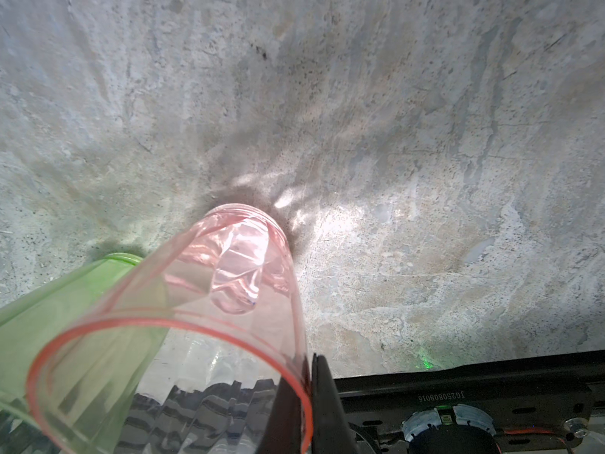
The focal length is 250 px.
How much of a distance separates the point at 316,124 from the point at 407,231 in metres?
0.08

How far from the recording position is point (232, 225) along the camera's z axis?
0.470 ft

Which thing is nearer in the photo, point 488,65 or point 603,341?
point 488,65

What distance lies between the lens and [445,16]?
0.10m

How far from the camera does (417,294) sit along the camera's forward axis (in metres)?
0.16

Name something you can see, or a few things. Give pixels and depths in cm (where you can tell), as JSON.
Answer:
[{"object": "bench", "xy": [442, 157], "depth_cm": 12.8}, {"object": "pink cup", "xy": [207, 314]}, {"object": "green cup", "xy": [30, 322]}]

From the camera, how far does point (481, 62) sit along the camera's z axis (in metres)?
0.11

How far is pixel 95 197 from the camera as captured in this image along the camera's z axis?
155 mm

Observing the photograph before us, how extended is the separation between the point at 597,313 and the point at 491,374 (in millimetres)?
74

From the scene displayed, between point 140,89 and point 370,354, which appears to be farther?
point 370,354

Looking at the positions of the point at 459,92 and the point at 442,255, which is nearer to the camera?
the point at 459,92

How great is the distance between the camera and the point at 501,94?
0.11 metres

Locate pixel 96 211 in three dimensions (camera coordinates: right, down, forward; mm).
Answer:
(-127, -9, 159)

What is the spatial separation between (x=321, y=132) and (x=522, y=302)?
160 millimetres

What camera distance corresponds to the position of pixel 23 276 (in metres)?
0.19

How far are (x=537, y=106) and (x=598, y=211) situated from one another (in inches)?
2.66

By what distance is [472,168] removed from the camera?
0.13 meters

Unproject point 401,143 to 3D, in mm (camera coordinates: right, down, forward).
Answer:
(49, -39, 127)
